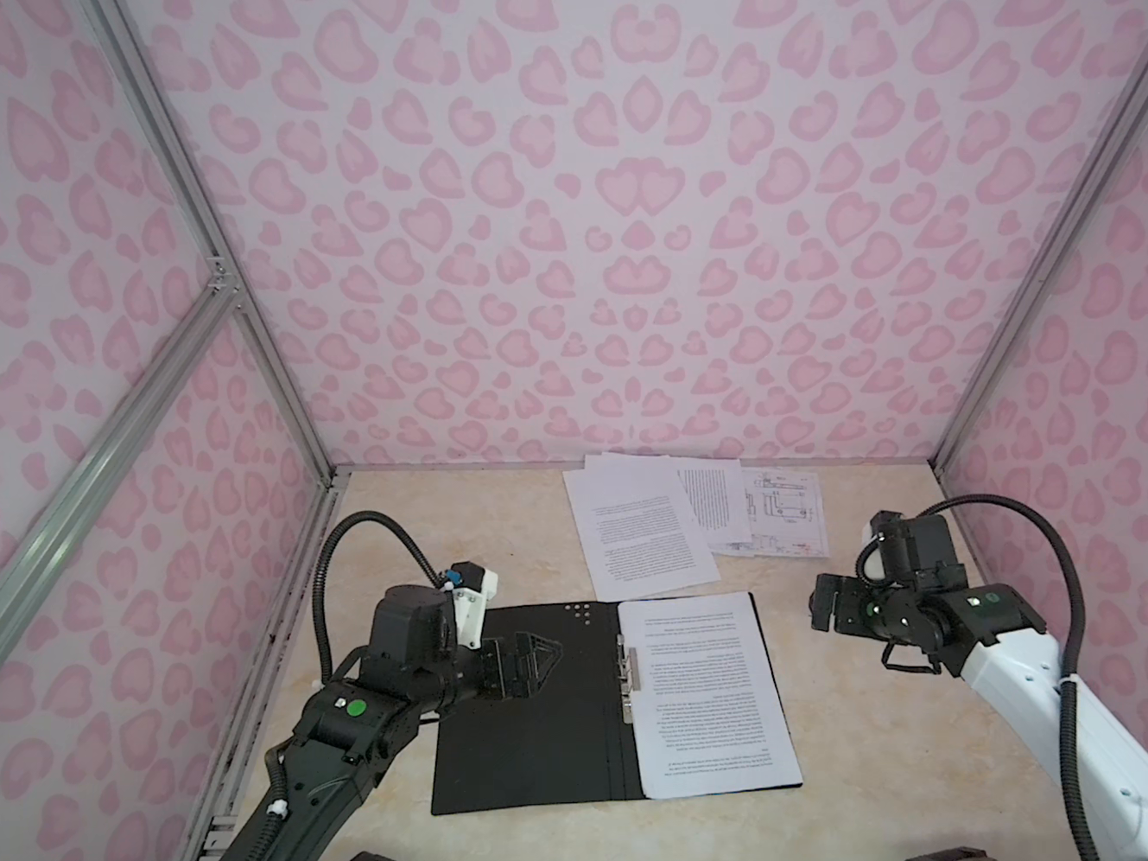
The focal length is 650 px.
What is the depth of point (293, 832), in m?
0.466
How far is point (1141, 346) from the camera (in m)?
0.822
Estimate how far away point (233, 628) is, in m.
0.996
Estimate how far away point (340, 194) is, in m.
0.886
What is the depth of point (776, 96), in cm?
80.9
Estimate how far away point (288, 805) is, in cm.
47.7
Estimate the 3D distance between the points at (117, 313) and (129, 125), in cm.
22.9
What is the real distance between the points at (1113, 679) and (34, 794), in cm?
128.5
